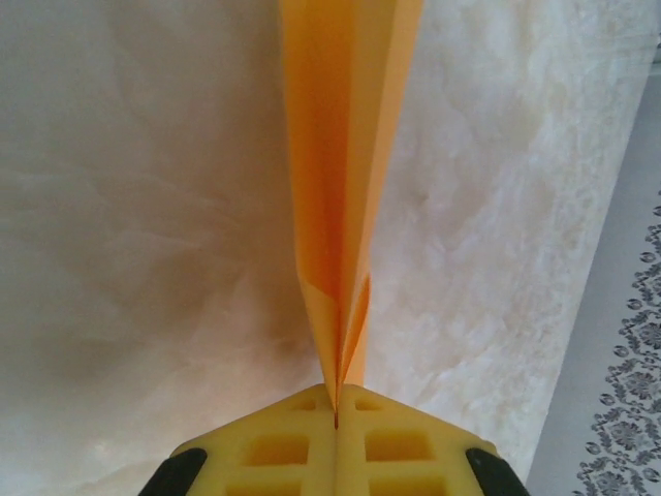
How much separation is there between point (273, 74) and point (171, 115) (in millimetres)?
34

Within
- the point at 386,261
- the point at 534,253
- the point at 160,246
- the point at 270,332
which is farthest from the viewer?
the point at 534,253

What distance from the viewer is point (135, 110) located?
0.095 meters

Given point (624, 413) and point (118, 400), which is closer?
point (118, 400)

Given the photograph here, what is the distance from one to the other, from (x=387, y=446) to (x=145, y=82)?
0.095 metres

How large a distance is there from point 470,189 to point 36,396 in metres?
0.203

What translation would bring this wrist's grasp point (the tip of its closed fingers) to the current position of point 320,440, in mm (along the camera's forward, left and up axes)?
(-27, 2, 4)

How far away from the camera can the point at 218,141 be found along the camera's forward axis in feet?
0.364

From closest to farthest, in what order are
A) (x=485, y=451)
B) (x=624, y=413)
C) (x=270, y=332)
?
(x=485, y=451) → (x=270, y=332) → (x=624, y=413)

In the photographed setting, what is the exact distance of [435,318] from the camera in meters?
0.220

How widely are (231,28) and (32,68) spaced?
0.049m

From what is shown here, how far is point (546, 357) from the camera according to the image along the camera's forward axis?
40.7 centimetres

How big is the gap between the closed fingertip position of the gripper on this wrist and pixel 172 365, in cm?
5.0

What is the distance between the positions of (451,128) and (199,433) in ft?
0.546

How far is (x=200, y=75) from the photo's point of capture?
10.4cm

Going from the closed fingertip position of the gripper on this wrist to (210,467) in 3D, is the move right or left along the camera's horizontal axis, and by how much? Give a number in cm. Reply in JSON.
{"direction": "left", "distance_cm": 1.8}

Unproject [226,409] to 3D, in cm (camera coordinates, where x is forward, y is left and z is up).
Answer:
(13.1, 3.4, -5.1)

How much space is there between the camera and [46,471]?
96 mm

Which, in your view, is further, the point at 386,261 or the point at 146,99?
the point at 386,261

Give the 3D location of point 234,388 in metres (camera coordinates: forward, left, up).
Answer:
(0.132, 0.031, -0.044)

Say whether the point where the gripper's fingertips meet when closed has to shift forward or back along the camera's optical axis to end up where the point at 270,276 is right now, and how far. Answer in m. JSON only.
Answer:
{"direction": "forward", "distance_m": 0.040}

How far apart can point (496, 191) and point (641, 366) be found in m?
0.382

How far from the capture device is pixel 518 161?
0.259 meters

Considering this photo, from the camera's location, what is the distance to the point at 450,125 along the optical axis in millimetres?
193

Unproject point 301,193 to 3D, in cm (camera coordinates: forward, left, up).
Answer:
(11.4, 0.8, 1.6)

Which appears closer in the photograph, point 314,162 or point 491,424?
point 314,162

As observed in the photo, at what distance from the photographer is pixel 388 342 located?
0.192 metres
